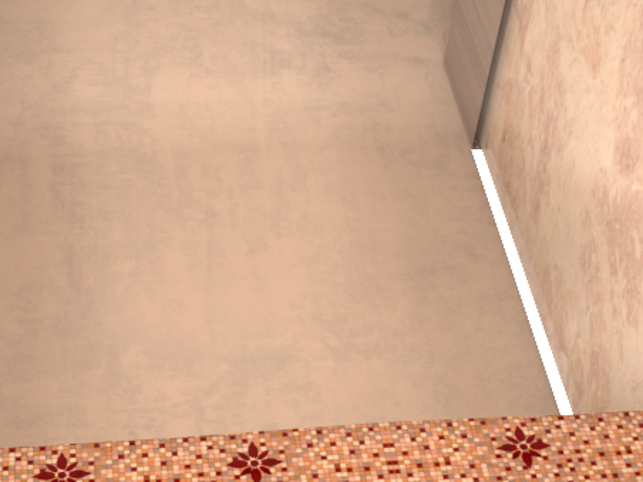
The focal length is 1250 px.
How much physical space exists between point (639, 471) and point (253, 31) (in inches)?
288

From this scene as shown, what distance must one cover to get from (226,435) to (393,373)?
168 inches

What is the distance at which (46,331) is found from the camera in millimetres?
7951

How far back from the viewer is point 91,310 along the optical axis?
8117 mm

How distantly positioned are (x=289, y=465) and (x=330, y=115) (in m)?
6.34

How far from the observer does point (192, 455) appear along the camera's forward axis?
12.0 ft

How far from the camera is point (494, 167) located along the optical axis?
935 cm

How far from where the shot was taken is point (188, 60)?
33.4 feet

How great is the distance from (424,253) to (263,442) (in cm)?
515

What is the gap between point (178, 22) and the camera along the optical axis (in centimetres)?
1054

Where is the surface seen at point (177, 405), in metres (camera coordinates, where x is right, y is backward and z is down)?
(-0.88, -7.60, 1.01)

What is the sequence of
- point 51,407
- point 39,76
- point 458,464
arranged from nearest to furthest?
point 458,464 → point 51,407 → point 39,76

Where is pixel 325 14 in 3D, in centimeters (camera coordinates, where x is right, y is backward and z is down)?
(2, -1079, -186)

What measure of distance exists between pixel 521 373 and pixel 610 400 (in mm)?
904

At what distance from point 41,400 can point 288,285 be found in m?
1.86

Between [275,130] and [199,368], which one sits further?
[275,130]

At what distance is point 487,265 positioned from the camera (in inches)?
344

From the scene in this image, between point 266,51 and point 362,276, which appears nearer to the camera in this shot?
point 362,276

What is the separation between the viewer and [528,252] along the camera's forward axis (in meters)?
8.62

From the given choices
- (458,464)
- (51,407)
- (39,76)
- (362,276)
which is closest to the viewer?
(458,464)

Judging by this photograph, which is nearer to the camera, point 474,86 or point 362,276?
point 362,276

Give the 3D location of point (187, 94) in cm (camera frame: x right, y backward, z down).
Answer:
(-104, -986, -112)

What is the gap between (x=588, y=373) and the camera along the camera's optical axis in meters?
7.56
